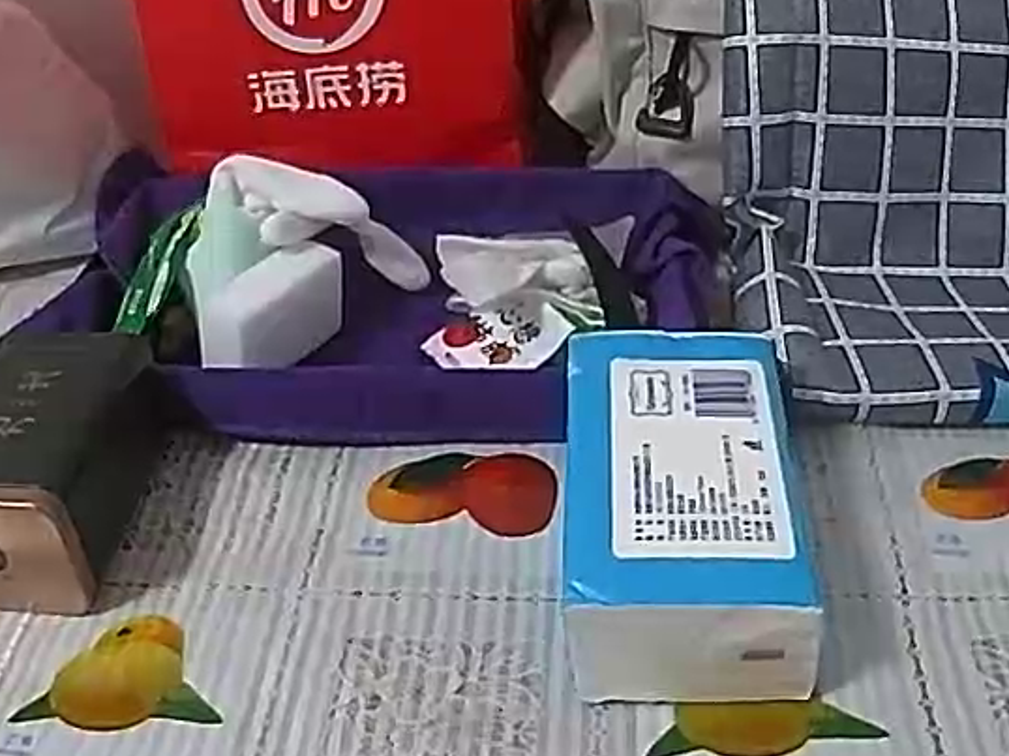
Input: Claim one: the grey checked bag @ (x=946, y=89) is bigger than the blue-and-white box @ (x=696, y=597). Claim two: the blue-and-white box @ (x=696, y=597) is bigger than the grey checked bag @ (x=946, y=89). Which claim is false, claim one or claim two? Answer in JSON.
Output: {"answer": "claim two"}
Input: To photograph it on a seamless paper sweep, which of the grey checked bag @ (x=946, y=89) or the blue-and-white box @ (x=696, y=597) would need the longer sheet? Answer in JSON.
Output: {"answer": "the grey checked bag"}
Input: For the shortest reach from an image edge to the blue-and-white box @ (x=696, y=597), should the arm enter from the left or right edge? Answer in JSON.
Output: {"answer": "right"}
